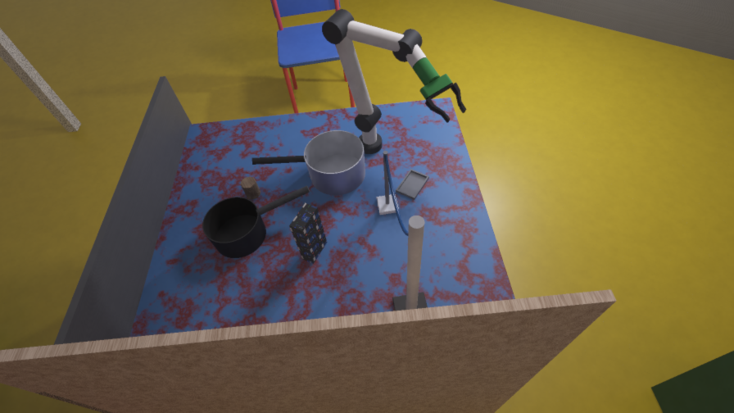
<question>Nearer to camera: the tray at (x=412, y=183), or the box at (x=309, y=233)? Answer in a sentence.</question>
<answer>Between the box at (x=309, y=233) and the tray at (x=412, y=183), the nearer to the camera turns out to be the box.</answer>
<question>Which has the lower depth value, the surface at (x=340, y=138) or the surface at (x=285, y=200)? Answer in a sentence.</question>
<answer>Between the surface at (x=340, y=138) and the surface at (x=285, y=200), the one more in the foreground is the surface at (x=285, y=200).</answer>
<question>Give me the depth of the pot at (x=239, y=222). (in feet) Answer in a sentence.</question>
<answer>The photo places the pot at (x=239, y=222) at a depth of 4.2 ft.</answer>
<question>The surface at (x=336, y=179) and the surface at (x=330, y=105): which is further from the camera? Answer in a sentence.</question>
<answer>Of the surface at (x=336, y=179) and the surface at (x=330, y=105), the one with the larger depth is the surface at (x=330, y=105).</answer>
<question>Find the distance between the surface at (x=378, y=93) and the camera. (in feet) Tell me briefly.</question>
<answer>The depth of the surface at (x=378, y=93) is 9.3 ft.</answer>
